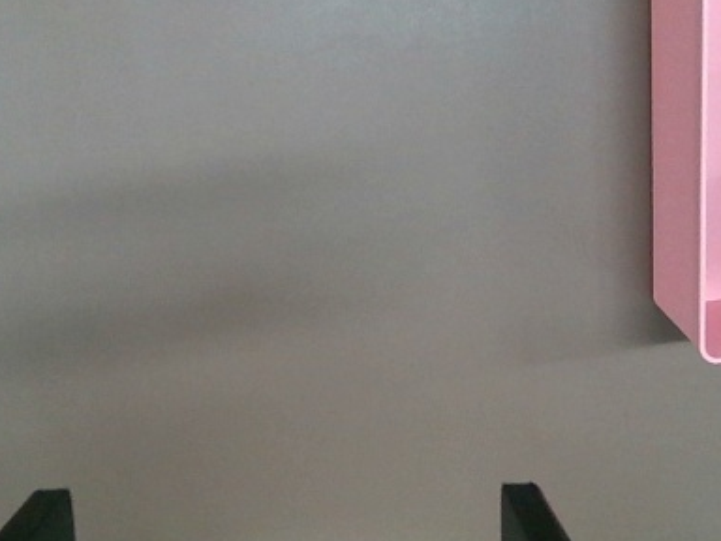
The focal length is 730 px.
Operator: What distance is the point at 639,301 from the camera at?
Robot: Estimated at 65.3 cm.
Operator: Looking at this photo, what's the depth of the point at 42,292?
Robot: Roughly 61.7 cm from the viewpoint.
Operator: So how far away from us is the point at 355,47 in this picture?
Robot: It's roughly 57.3 cm from the lens.
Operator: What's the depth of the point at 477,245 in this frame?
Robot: I'd estimate 62.6 cm.
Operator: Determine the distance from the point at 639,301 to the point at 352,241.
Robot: approx 26.2 cm
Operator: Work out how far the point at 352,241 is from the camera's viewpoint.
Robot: Roughly 61.9 cm.
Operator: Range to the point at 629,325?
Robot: Roughly 66.0 cm from the viewpoint.
